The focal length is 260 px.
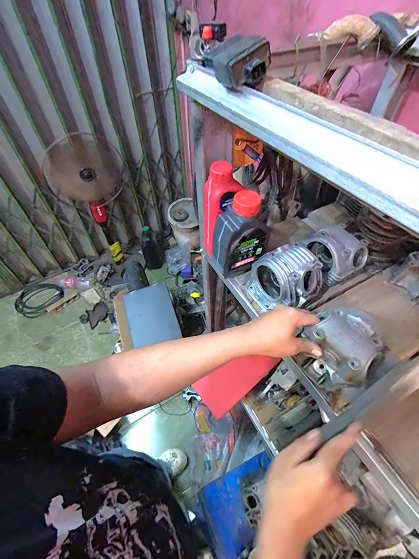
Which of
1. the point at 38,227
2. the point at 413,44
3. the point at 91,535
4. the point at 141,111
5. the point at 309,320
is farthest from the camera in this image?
the point at 38,227

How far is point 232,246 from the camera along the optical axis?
540 mm

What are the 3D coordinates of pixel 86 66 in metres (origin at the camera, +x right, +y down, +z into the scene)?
(-0.486, -0.843, 1.024)

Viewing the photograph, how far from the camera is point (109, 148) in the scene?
1.563 meters

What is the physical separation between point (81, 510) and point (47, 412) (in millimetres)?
113

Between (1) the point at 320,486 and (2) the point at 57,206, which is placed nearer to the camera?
(1) the point at 320,486

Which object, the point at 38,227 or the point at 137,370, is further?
the point at 38,227

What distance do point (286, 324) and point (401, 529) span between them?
650 millimetres

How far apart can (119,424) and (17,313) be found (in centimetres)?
115.6

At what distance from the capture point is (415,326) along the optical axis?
0.537 m

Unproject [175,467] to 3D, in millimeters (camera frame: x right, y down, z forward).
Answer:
(-156, 870, 1202)

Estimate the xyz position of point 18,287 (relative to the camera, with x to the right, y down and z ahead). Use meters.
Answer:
(-1.421, 0.060, 1.928)

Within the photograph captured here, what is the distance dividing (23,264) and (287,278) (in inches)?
80.48

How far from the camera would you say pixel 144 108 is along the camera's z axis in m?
1.595

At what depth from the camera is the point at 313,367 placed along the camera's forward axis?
459 mm

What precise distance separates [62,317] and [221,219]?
5.557ft

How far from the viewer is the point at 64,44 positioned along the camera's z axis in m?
0.844

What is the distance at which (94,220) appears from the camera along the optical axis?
5.933 feet

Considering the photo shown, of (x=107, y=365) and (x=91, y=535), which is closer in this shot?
(x=91, y=535)

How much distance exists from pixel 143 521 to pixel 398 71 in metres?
0.963

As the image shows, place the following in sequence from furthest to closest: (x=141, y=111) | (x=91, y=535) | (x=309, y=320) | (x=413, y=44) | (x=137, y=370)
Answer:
(x=141, y=111) → (x=413, y=44) → (x=309, y=320) → (x=137, y=370) → (x=91, y=535)

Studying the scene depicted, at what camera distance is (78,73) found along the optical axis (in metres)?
0.992

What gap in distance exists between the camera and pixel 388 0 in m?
0.629
